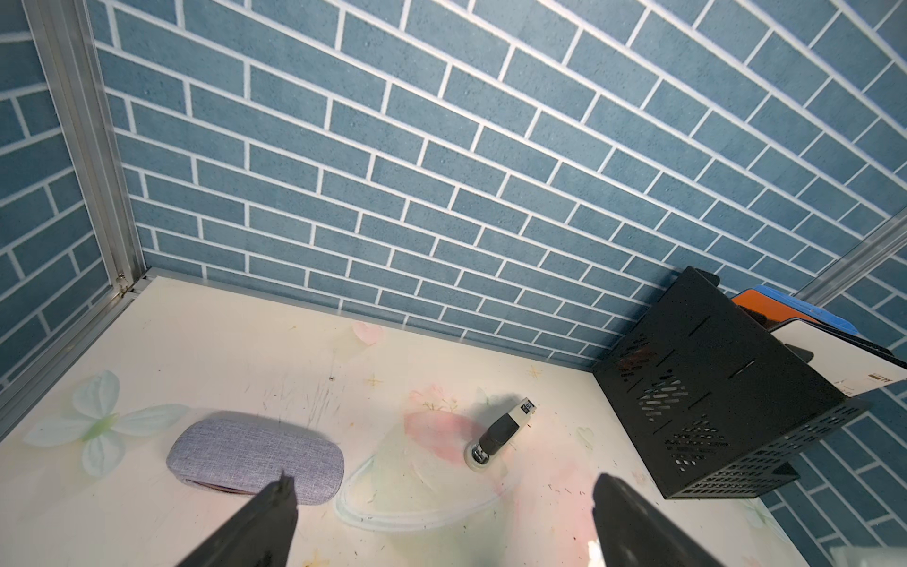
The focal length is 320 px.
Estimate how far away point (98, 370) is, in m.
0.347
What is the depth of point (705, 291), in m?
0.507
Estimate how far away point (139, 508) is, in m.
0.283
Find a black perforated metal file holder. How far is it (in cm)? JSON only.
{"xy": [712, 393], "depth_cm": 47.8}
